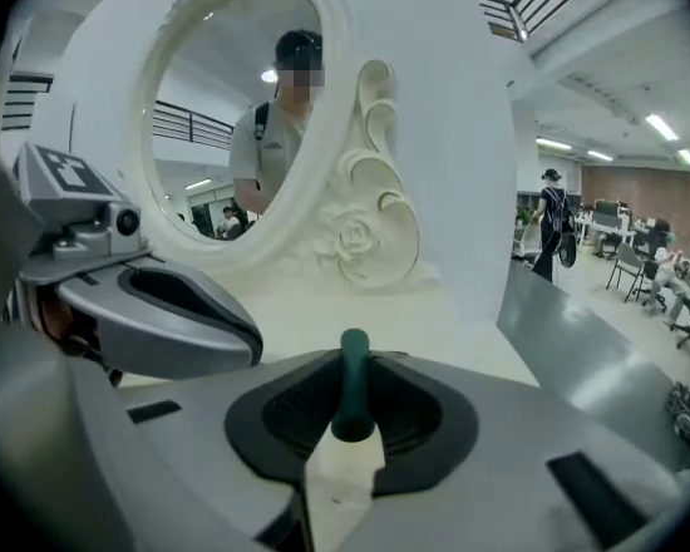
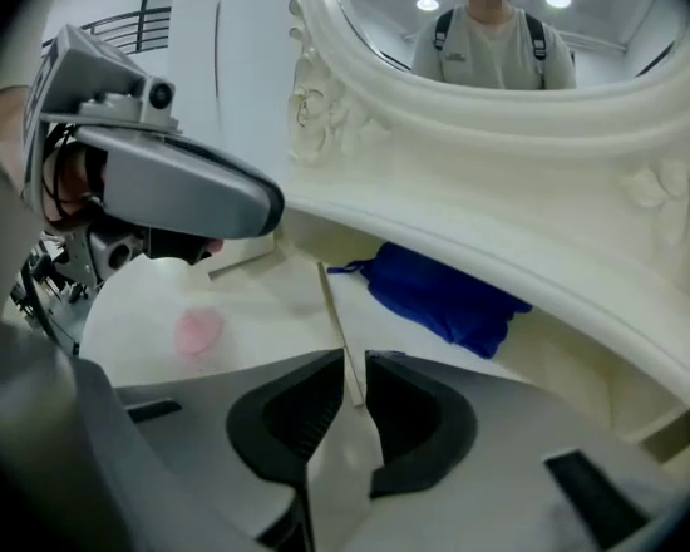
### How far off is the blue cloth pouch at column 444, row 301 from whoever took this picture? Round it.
about 14 centimeters

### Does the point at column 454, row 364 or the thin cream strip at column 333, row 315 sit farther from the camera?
the thin cream strip at column 333, row 315

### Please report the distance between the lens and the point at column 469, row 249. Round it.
about 8 centimeters

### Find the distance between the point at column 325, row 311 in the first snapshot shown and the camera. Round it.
about 27 centimeters

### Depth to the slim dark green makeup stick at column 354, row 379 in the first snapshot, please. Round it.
about 11 centimeters

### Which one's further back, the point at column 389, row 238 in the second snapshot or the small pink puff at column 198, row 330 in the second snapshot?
the small pink puff at column 198, row 330 in the second snapshot

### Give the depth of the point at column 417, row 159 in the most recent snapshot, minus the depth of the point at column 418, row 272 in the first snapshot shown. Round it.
-9 centimeters

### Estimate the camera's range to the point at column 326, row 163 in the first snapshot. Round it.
about 21 centimeters

